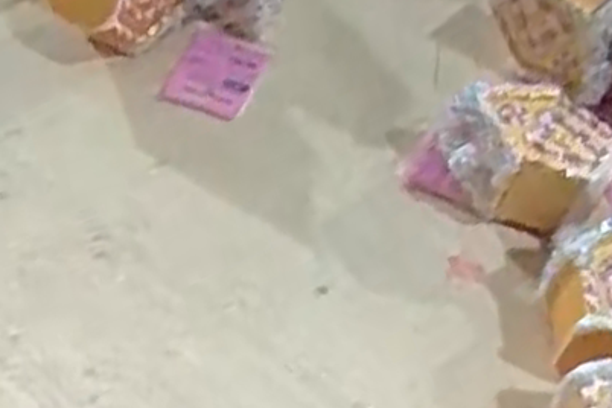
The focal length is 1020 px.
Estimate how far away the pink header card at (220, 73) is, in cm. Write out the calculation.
Edges: (177, 59), (255, 89)
Actual size ≈ 4.6 cm
Apparent size = √((255 − 177)² + (89 − 59)²) = 84 px
Distance from the camera = focal length × actual size ÷ apparent size = 1020 × 4.6 ÷ 84 = 55.9 cm
